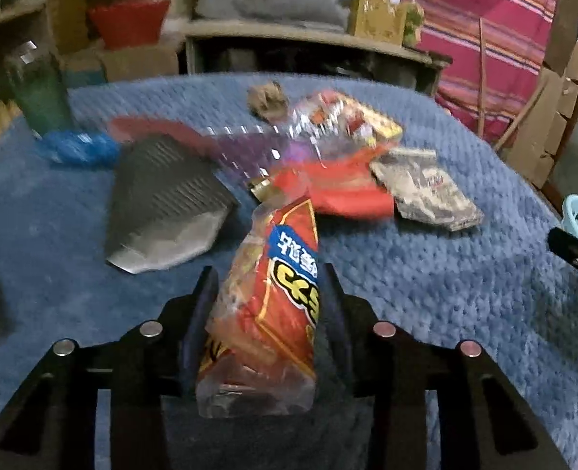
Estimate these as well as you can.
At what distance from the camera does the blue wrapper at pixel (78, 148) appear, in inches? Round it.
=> about 8 inches
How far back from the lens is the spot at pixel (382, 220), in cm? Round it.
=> about 23 centimetres
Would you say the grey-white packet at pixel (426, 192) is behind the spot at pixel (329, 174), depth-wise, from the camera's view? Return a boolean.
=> true
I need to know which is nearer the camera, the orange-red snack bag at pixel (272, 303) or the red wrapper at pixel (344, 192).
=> the orange-red snack bag
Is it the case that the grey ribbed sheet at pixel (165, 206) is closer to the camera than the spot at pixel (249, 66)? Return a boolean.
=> true
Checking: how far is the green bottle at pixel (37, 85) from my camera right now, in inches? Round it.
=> about 7 inches
